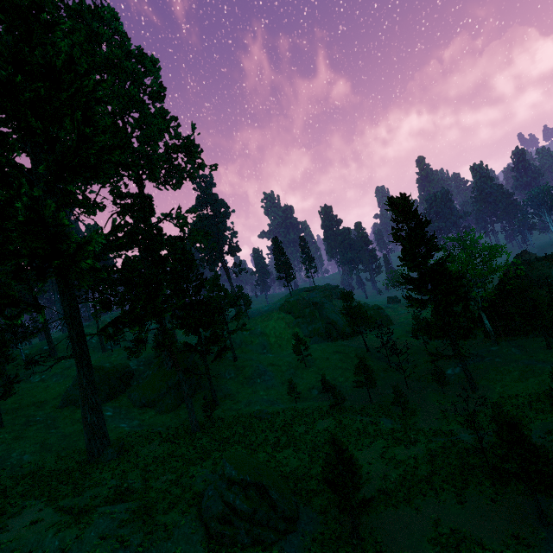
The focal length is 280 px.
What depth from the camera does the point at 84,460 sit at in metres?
27.1

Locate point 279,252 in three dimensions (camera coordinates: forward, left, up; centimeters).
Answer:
(7144, -78, 614)

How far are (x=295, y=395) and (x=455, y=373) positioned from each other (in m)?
21.7

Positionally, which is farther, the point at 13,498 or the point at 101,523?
the point at 13,498

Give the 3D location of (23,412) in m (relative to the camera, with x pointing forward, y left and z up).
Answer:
(35.19, 32.16, -17.32)

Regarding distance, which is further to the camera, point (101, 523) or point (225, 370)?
point (225, 370)

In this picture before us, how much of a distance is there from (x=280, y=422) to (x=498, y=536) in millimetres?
20653

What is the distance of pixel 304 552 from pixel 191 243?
4219 cm

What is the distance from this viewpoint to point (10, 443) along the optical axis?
28.9 m

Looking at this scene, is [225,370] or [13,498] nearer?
[13,498]

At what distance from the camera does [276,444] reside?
2764cm

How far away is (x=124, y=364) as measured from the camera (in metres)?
45.2

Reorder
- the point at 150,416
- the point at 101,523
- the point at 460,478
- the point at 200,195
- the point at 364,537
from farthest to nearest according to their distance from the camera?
the point at 200,195 → the point at 150,416 → the point at 460,478 → the point at 364,537 → the point at 101,523

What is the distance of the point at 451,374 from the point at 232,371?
32.5 metres

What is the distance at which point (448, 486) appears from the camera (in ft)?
63.3

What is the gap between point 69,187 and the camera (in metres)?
30.1

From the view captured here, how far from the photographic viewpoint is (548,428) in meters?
23.4

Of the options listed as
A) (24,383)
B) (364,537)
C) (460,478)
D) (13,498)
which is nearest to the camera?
(364,537)

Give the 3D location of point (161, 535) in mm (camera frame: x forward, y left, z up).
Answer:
(15836, 6607, -14821)

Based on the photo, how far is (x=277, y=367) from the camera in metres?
47.4

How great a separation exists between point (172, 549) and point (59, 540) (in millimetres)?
6103

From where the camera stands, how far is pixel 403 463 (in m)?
22.9

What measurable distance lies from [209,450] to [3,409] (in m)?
30.7
